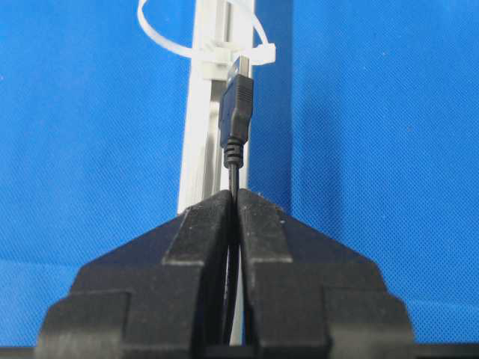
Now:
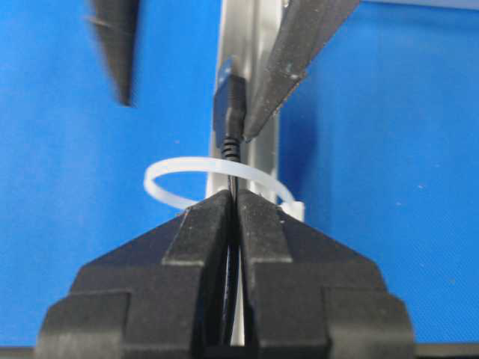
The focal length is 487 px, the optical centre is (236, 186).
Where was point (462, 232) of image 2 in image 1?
[420, 90]
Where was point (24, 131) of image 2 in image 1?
[31, 14]
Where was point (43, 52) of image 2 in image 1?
out of view
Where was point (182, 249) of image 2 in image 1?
on the gripper
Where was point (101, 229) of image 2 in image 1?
[102, 92]
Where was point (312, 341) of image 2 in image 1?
on the gripper
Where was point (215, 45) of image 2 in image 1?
out of view
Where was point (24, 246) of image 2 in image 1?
[35, 106]
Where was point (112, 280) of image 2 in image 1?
on the gripper
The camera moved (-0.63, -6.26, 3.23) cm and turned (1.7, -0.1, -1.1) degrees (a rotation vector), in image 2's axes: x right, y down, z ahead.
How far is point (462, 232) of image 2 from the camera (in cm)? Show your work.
In image 1: (420, 90)
Lens distortion: small
Corrected for the turn = (420, 90) rotated by (-1.7, 0.1, 1.1) degrees = (422, 108)
Disparity in y = 108 - 232 = -124 px
Pixels from centre = 108 - 186 = -78 px
Depth = (focal length * move down - pixels from centre * move ahead) / disparity = (487 * (-6.26) - (-78) * 3.23) / (-124) = (-3048.62 - (-251.94)) / (-124) = -2796.68 / (-124) = 22.6 cm
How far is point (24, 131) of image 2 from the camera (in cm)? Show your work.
In image 1: (31, 14)
Lens distortion: small
Corrected for the turn = (31, 14) rotated by (-1.7, 0.1, 1.1) degrees = (37, 26)
Disparity in y = 26 - 131 = -105 px
Pixels from centre = 26 - 186 = -160 px
Depth = (focal length * move down - pixels from centre * move ahead) / disparity = (487 * (-6.26) - (-160) * 3.23) / (-105) = (-3048.62 - (-516.8)) / (-105) = -2531.82 / (-105) = 24.1 cm
